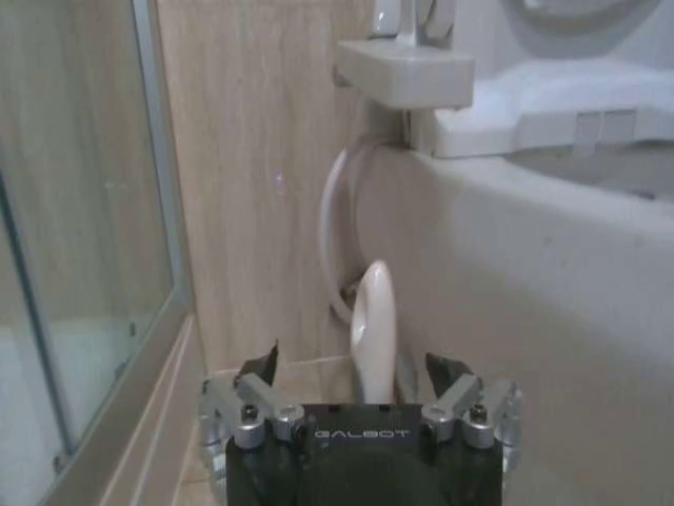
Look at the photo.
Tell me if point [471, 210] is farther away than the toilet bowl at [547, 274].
yes
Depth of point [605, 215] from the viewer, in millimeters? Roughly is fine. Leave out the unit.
205
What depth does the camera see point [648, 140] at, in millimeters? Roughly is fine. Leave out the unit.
392
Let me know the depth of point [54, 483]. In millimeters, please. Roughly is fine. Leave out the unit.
323
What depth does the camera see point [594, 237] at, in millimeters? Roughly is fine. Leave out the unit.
205
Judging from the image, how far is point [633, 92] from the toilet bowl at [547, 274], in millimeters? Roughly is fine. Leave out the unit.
309
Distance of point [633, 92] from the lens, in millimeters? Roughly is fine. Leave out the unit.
396
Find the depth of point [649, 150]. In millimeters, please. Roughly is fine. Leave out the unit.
393
